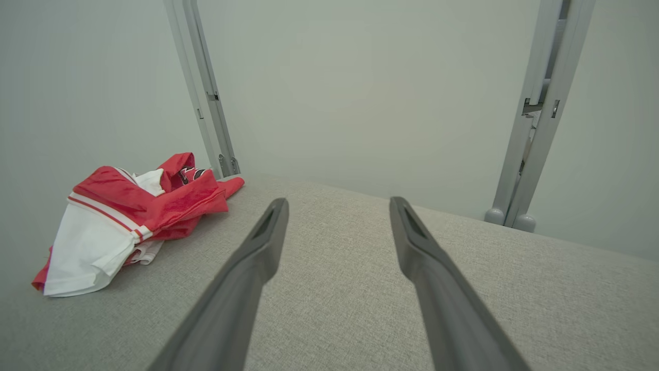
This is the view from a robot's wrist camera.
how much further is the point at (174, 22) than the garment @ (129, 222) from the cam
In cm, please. About 41.9 cm.
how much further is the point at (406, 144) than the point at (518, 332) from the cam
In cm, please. About 45.0 cm.
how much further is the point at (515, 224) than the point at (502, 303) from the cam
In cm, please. About 35.7 cm.
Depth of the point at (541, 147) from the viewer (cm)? About 51.3 cm.
